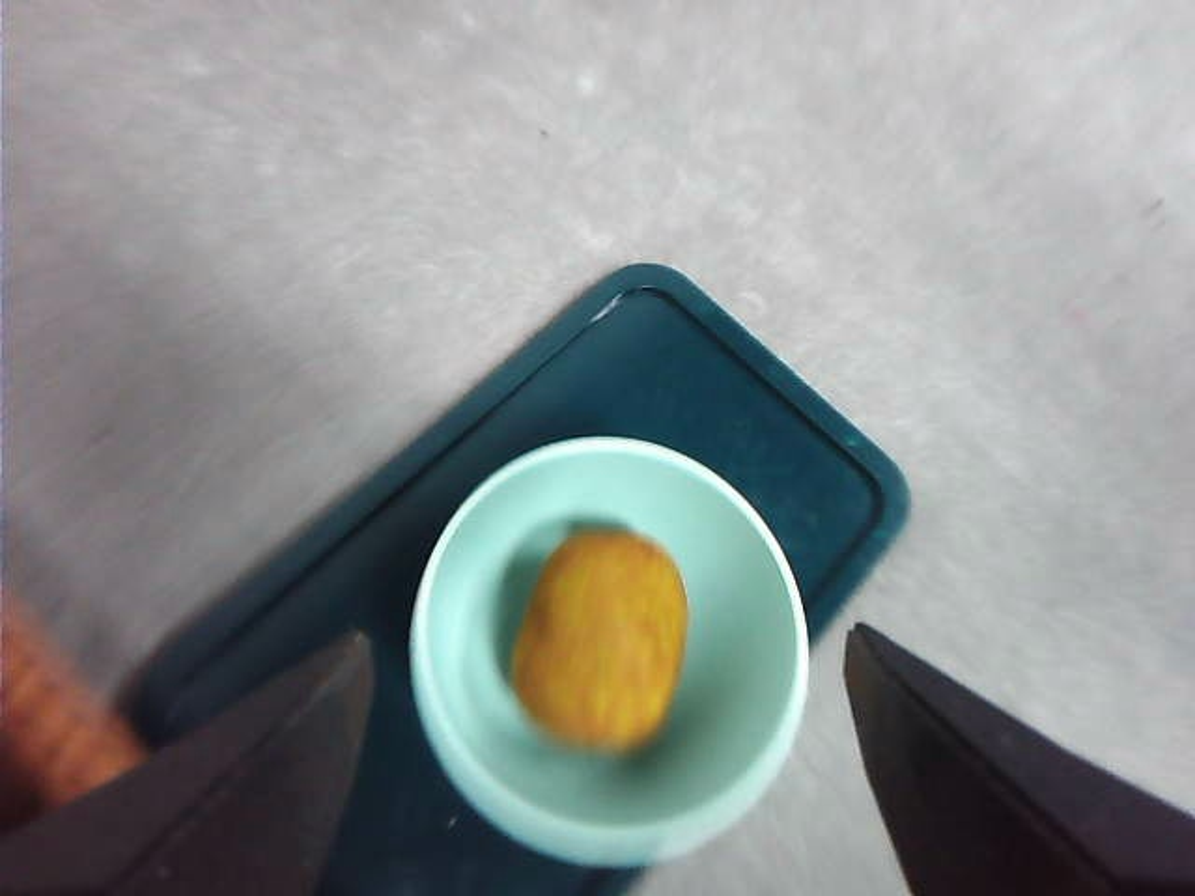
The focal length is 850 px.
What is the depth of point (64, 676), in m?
0.227
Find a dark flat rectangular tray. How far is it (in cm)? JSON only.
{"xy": [695, 372], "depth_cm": 36.4}
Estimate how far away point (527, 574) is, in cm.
31.0
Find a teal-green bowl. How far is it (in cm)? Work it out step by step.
Location: (738, 695)
Opposite edges: (409, 652), (807, 652)
Apparent size = 807 − 409 = 398 px
True size ≈ 12.1 cm
Distance from the camera = focal length × true size ÷ apparent size = 850 × 12.1 ÷ 398 = 25.8 cm
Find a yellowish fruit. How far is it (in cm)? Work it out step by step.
Location: (600, 639)
Opposite edges: (569, 743), (639, 534)
Apparent size = √((639 − 569)² + (743 − 534)²) = 220 px
True size ≈ 7.1 cm
Distance from the camera = focal length × true size ÷ apparent size = 850 × 7.1 ÷ 220 = 27.4 cm
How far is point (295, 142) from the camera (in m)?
0.374
